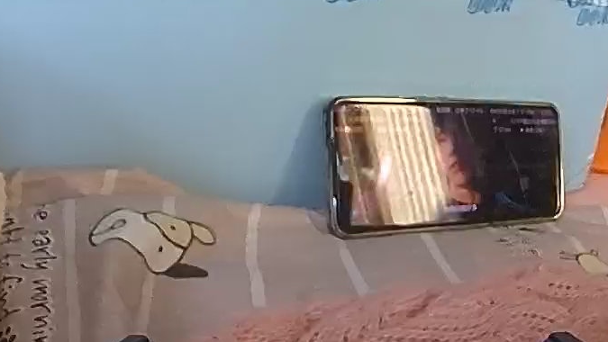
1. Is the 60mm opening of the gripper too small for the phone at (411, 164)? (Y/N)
Y
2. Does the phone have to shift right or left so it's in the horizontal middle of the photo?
Left
